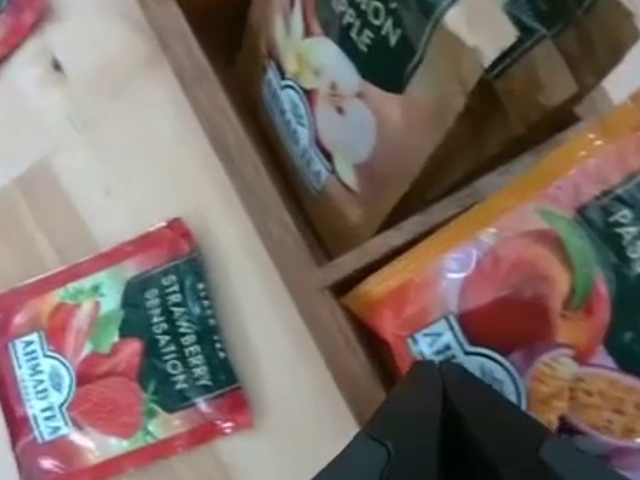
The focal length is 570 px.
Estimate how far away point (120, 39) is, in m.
0.179
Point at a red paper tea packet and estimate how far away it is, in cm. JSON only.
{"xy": [115, 381], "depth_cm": 16.3}
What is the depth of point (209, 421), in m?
0.162
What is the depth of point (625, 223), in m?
0.099
